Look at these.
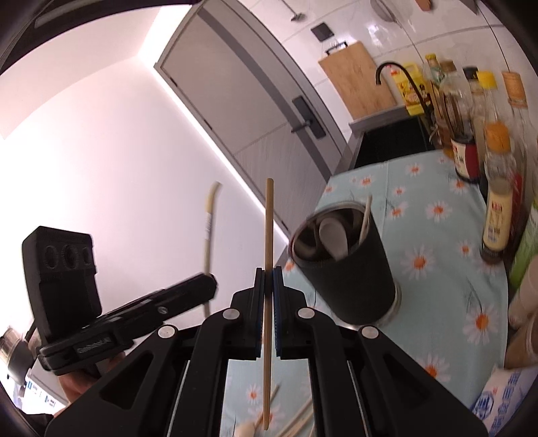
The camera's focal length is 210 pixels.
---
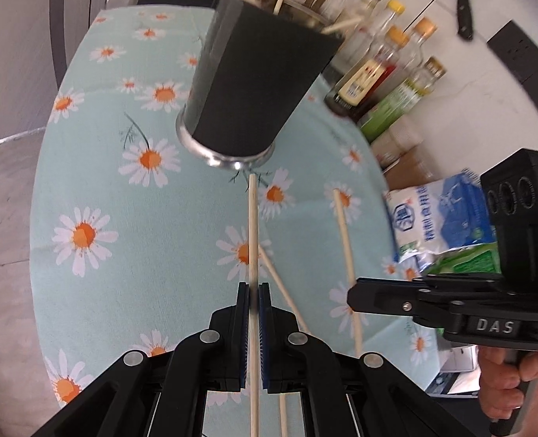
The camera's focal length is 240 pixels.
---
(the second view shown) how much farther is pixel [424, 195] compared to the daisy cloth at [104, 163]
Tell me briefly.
Close to 10.8 centimeters.
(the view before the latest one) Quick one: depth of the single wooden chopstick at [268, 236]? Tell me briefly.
13.7 centimeters.
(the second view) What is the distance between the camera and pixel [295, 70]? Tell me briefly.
Approximately 16.1 centimeters.
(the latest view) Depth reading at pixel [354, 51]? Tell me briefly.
About 36.8 centimeters from the camera.
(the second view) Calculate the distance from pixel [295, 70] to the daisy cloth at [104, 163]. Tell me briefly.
Around 19.1 centimeters.
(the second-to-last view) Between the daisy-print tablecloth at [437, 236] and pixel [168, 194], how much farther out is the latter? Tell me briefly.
106.7 centimeters behind.
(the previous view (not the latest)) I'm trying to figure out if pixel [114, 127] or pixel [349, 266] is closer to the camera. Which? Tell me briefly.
Pixel [349, 266], it seems.
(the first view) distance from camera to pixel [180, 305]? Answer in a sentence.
Its depth is about 11.7 centimeters.
